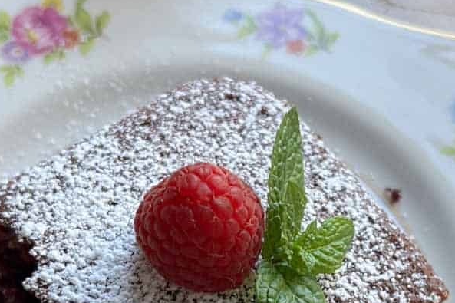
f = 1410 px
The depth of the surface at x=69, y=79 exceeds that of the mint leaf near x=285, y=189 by four centimetres.
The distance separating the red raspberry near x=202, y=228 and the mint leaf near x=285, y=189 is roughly two centimetres.
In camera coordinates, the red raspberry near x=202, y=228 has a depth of twenty-three centimetres.
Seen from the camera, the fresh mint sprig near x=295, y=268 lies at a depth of twenty-four centimetres.
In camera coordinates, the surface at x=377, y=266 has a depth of twenty-five centimetres.
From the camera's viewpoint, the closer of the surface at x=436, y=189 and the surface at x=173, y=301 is the surface at x=173, y=301.
